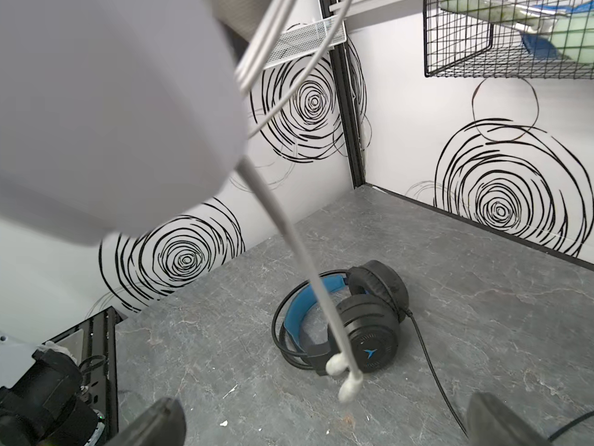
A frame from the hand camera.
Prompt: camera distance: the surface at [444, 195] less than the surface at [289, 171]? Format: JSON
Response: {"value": true}

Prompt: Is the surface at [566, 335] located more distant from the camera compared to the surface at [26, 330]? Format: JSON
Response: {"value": false}

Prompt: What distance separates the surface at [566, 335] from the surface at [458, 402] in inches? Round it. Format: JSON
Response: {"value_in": 7}

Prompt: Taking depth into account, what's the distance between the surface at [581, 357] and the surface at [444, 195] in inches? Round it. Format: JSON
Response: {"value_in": 17}

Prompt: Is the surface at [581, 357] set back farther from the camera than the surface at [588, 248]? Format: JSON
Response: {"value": false}

